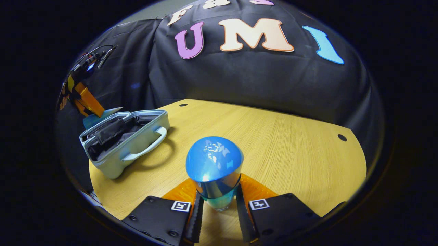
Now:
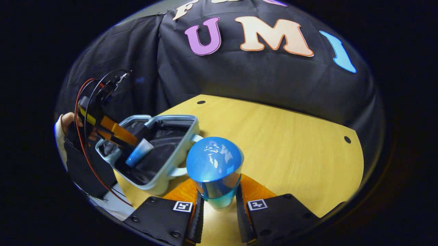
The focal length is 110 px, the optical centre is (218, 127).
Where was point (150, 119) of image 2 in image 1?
[128, 114]
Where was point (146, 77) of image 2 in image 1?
[137, 80]
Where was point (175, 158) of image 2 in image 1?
[131, 143]
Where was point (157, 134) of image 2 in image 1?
[133, 129]
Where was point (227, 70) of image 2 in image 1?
[208, 73]
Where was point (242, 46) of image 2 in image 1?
[222, 47]
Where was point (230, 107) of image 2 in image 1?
[208, 108]
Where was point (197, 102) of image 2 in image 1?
[180, 105]
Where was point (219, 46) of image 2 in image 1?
[201, 49]
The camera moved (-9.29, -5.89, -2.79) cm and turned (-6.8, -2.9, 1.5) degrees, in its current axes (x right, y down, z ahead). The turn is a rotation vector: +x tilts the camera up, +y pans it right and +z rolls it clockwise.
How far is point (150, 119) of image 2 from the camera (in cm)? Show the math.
Match in image 1: (128, 114)
Lens distortion: too large to triangulate
Estimated depth ~ 42.2 cm
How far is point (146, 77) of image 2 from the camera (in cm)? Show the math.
Match in image 1: (137, 80)
Lens distortion: too large to triangulate
Estimated depth ~ 76.5 cm
